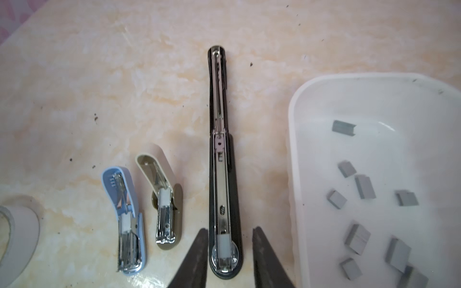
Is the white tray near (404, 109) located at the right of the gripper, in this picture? yes
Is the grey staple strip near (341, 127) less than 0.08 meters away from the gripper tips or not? no
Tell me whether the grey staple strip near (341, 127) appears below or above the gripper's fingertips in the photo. Above.
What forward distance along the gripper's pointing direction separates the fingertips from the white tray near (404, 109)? About 113 millimeters.
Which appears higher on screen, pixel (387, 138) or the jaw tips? Pixel (387, 138).
